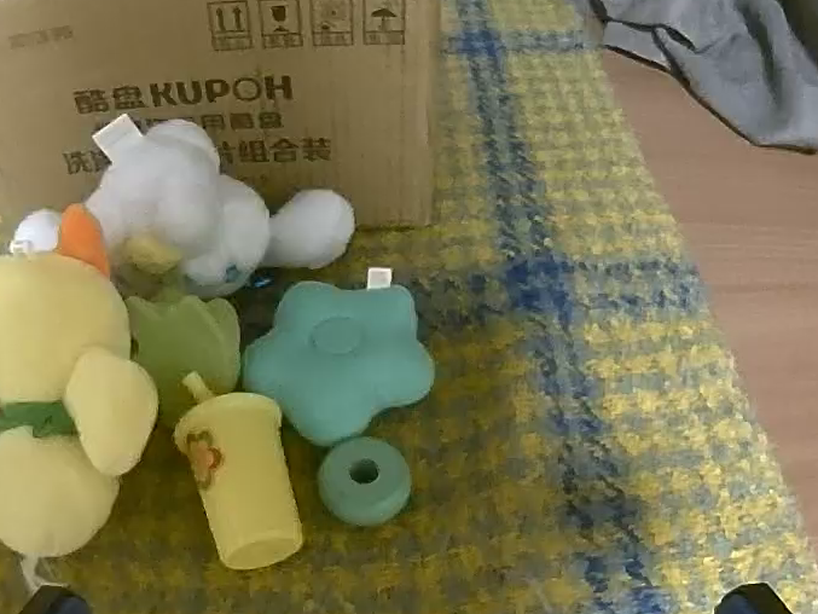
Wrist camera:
Printing this photo line by line beginning at the top, would the yellow cup @ (232,439) start printing earlier than the white plush @ (164,203)?
A. no B. yes
A.
Which way in the image would the yellow cup @ (232,439) need to slide to cover the yellow plush duck @ (44,318), left or right?
A. right B. left
B.
If one sentence says the cardboard box @ (272,12) is not left of centre and another says the cardboard box @ (272,12) is not right of centre, which sentence is correct, the first or the second?
A. the second B. the first
A.
If the camera pans right, does the white plush @ (164,203) leave the frame later or earlier than whatever is at the centre right now?
A. later B. earlier
B.
Which way should the wrist camera pan, right or left, to push the cardboard box @ (272,12) out of the image soonest?
A. left B. right
B.
